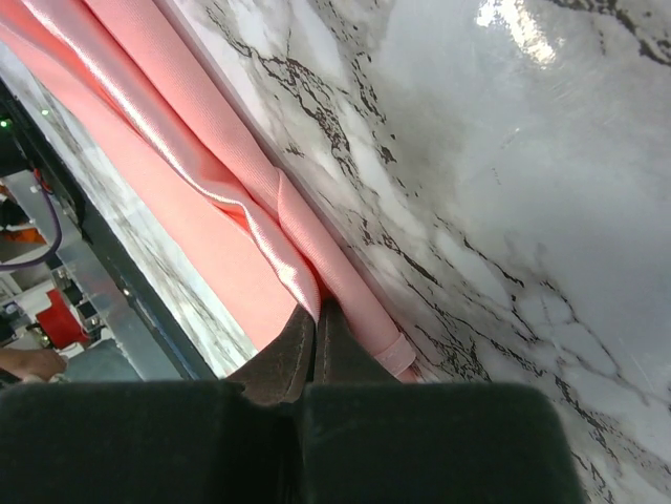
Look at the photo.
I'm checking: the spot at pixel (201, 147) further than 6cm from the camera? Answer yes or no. yes
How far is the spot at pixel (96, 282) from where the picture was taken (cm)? 59.7cm
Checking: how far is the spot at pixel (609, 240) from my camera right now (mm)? 75mm
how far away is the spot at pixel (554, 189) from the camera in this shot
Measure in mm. 77mm
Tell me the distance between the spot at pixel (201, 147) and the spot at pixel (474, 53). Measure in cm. 9.3cm
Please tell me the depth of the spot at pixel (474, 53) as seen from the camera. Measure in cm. 7.5cm
